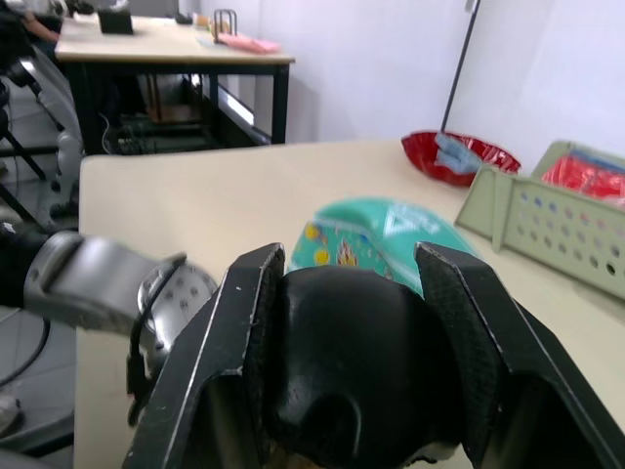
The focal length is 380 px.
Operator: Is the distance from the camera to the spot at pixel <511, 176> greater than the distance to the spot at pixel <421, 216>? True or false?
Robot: True.
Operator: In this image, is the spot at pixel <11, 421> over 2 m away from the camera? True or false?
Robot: False.
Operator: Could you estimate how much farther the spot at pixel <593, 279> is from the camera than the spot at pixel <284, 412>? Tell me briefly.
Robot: Roughly 0.383 m.
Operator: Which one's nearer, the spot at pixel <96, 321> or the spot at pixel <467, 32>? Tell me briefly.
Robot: That's the spot at pixel <96, 321>.
